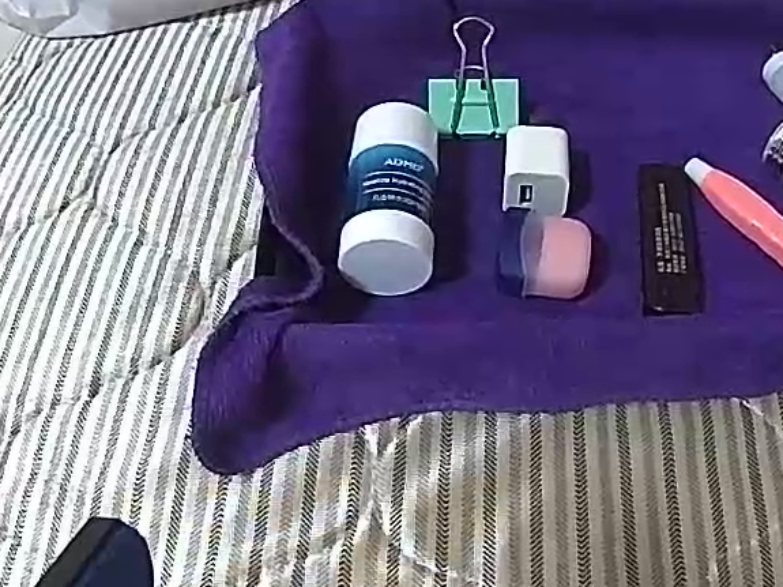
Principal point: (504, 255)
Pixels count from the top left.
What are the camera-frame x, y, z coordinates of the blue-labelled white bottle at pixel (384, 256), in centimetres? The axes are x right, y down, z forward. (-4.2, -1.2, 30.6)
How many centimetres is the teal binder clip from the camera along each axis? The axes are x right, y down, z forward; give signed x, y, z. (-1.4, -8.5, 37.4)
